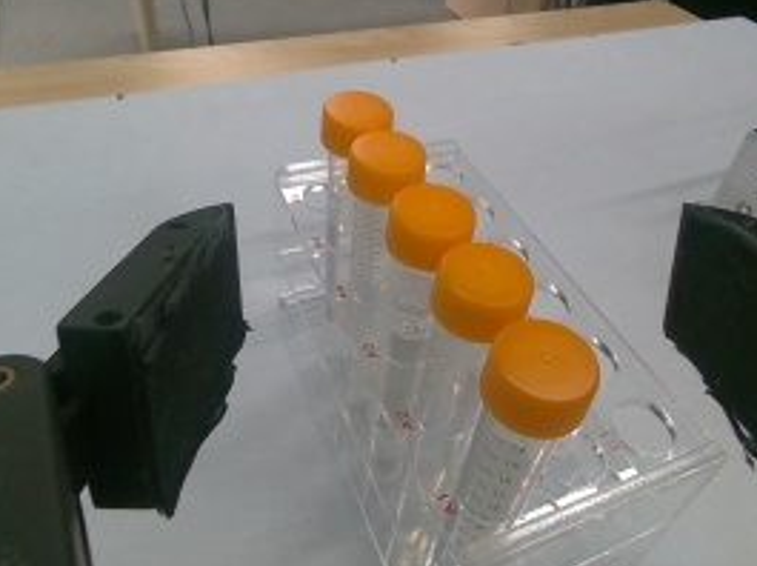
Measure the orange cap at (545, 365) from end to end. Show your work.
Physical size ≈ 2.2 cm
Endpoints: (517, 429), (562, 327)
Size in pixels = √((562 - 517)² + (429 - 327)²) = 111 px
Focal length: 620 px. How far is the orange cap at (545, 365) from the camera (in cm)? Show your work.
Distance from the camera = focal length · physical size / size in pixels = 620 · 2.2 / 111 = 12.3 cm
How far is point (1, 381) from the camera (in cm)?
6.2
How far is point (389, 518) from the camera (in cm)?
18.9
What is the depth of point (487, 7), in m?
2.018
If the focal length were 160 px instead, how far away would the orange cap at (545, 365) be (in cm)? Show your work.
Distance from the camera = focal length · physical size / size in pixels = 160 · 2.2 / 111 = 3.2 cm
